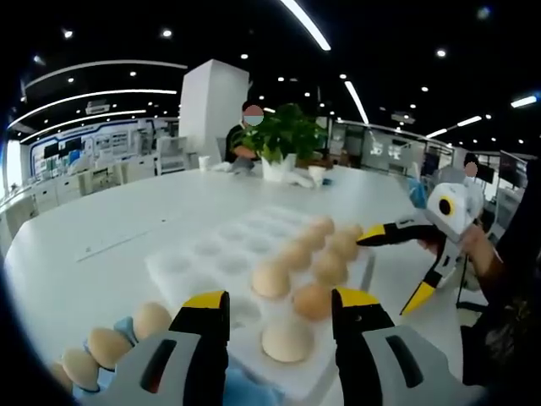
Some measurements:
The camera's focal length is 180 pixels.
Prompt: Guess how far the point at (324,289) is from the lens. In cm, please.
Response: 15.3 centimeters.

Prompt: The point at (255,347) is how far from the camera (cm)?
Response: 10.8 centimeters.

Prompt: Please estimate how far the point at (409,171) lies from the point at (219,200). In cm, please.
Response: 648.5 centimeters.

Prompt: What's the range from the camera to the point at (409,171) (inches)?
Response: 189.4 inches.

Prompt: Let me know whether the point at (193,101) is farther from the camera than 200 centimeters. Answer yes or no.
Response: Yes.

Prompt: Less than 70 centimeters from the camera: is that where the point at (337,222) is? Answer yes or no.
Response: Yes.

